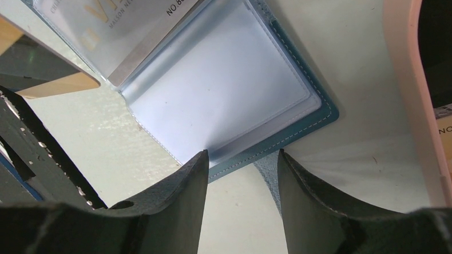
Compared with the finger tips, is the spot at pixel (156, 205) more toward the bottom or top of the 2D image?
Bottom.

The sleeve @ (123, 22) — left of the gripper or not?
yes

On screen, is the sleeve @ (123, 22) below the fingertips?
No.

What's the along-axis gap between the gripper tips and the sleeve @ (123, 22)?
Approx. 3.7 cm.

